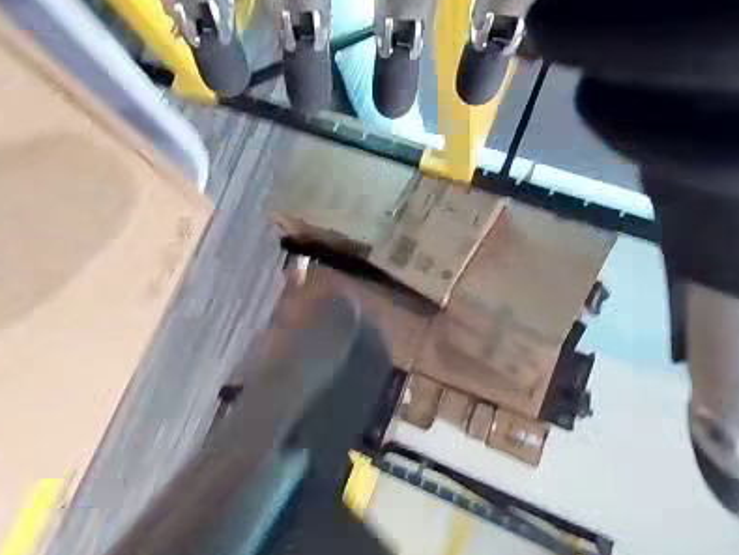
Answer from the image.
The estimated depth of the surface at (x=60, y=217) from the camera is 15.7 inches.
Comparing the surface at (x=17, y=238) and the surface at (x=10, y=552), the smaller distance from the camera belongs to the surface at (x=17, y=238).
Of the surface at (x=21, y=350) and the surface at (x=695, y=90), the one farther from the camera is the surface at (x=21, y=350).
